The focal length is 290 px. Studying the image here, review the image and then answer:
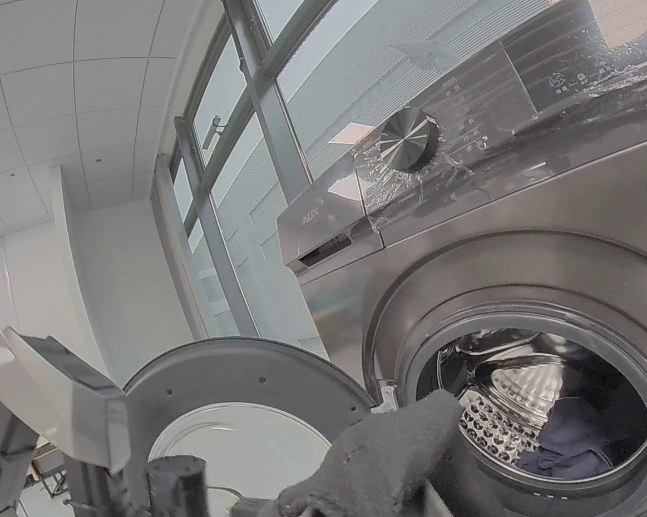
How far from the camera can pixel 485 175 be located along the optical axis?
0.678ft

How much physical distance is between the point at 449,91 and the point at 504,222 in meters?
0.127

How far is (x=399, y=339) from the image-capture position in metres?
0.343

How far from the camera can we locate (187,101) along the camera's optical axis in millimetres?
2740

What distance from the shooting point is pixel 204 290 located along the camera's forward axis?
3.200 metres

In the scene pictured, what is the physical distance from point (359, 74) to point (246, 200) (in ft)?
4.487

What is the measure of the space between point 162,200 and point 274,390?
3.636 m

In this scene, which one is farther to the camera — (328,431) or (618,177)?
(328,431)

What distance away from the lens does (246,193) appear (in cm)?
227.1

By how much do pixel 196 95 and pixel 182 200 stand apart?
1285mm

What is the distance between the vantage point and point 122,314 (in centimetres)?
326.9

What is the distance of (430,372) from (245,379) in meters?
0.247

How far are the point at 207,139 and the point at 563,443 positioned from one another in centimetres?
280.4

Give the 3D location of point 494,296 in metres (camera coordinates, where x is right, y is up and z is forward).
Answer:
(0.156, -0.033, 0.234)

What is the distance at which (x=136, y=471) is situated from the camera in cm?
30.3

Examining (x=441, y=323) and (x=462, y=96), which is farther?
(x=441, y=323)

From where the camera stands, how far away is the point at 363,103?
1.227 meters

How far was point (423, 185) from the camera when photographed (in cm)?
25.1

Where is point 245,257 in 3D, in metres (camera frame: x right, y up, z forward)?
(-0.680, 0.018, 2.528)

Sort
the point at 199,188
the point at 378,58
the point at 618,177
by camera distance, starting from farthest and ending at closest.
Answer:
the point at 199,188 → the point at 378,58 → the point at 618,177

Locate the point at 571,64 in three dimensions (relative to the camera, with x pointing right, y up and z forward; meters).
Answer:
(0.160, 0.140, 0.133)

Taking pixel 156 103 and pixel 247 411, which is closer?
pixel 247 411

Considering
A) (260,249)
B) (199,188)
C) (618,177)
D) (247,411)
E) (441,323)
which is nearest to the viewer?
(618,177)
